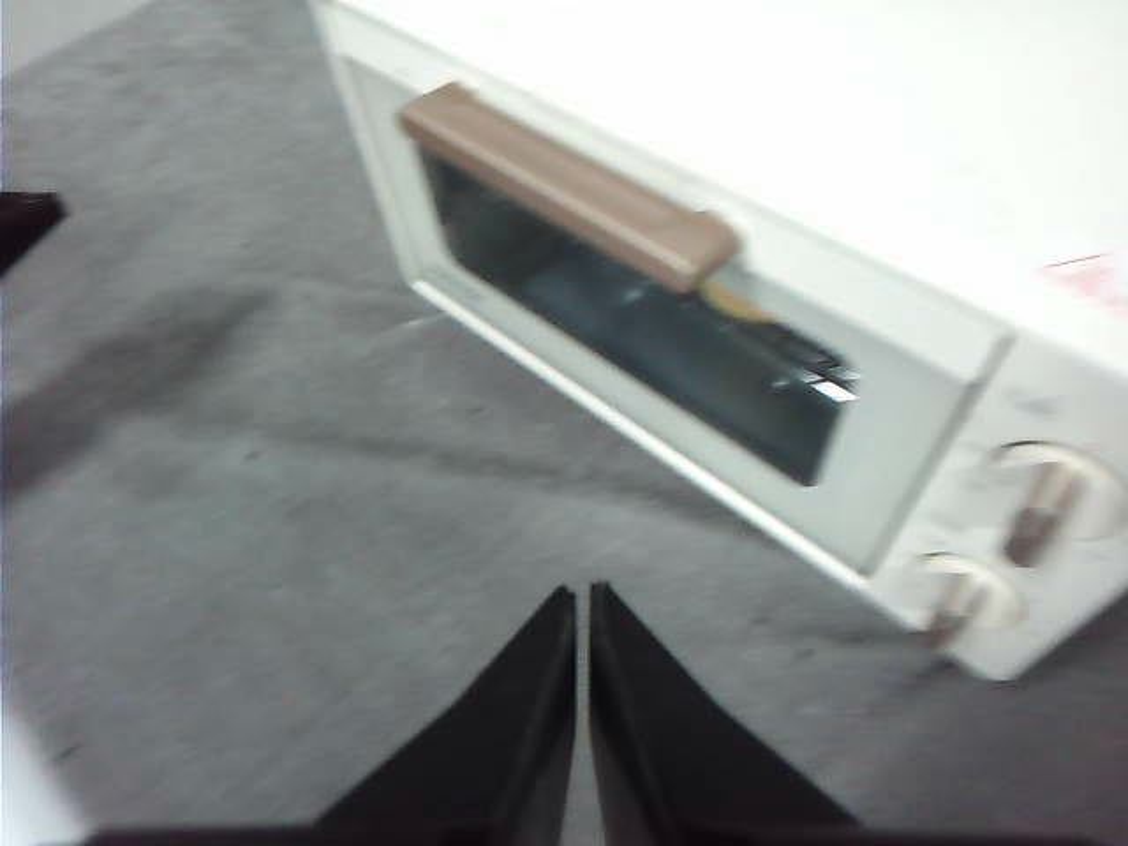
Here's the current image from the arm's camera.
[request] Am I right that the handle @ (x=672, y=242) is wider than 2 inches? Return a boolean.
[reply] False
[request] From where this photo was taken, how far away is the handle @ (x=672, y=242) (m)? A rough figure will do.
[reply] 0.24 meters
